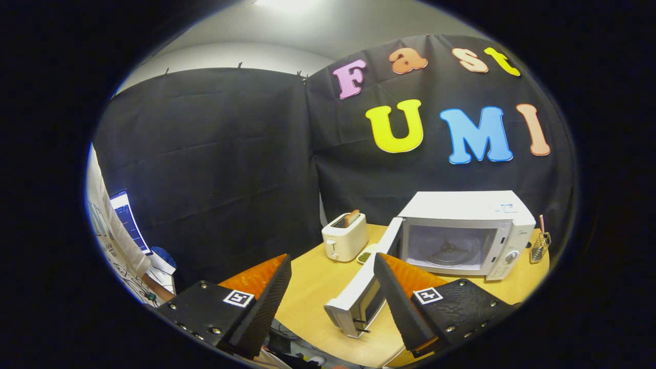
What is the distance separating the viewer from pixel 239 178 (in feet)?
2.555

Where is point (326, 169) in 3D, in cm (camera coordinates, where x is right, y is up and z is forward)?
(-4.4, 16.3, 111.6)

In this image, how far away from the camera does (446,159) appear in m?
0.642

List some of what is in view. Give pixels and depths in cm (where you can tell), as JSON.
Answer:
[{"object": "screen", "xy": [130, 223]}, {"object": "white microwave", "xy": [464, 225], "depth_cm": 29.8}, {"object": "wooden table", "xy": [318, 292], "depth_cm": 44.6}, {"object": "white toaster", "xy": [345, 237], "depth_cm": 56.5}]

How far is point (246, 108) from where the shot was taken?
30.87 inches

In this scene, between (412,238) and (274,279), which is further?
(412,238)

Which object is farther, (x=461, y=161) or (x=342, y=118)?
(x=342, y=118)

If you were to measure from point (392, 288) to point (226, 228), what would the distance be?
34.27 inches

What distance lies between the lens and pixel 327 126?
104.2 centimetres

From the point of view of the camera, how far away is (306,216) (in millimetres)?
1068

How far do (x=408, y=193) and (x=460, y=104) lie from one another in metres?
0.603

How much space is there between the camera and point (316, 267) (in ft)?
1.955

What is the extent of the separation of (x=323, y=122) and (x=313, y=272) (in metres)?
1.012

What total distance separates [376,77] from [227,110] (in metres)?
0.886

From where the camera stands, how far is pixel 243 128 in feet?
2.568

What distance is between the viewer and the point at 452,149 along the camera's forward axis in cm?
60.8

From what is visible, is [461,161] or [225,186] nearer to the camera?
[461,161]

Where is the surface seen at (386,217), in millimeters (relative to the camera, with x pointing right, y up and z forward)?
(302, -168, 906)
